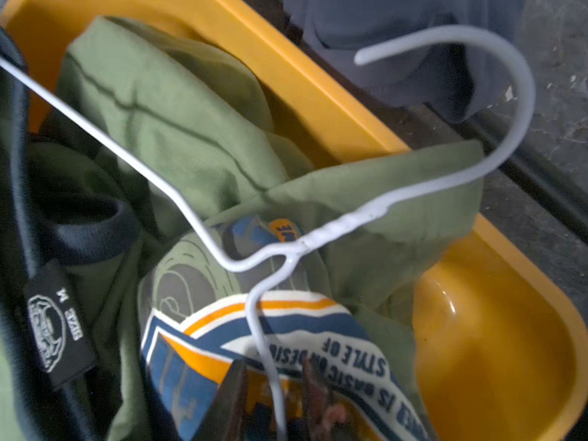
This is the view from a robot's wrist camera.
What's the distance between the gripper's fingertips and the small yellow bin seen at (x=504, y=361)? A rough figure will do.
~15 centimetres
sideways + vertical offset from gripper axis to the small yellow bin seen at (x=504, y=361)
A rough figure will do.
right by 14 centimetres, down by 5 centimetres
